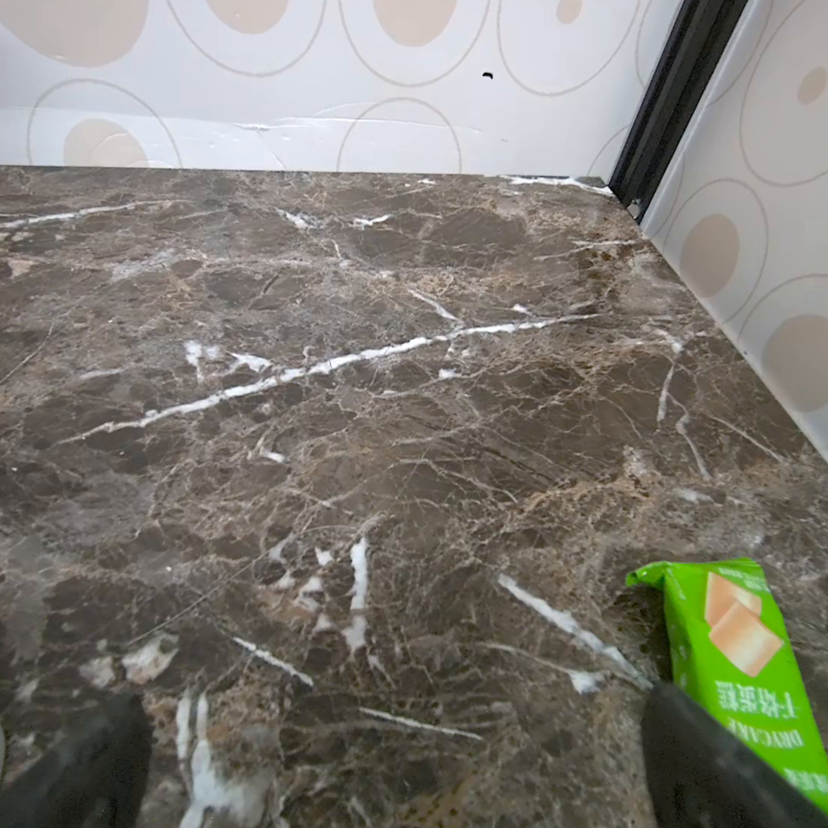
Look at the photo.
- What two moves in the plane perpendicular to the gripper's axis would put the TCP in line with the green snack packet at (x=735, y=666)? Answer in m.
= 0.105 right and 0.044 down
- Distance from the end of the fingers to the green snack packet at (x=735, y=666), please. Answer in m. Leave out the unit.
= 0.124
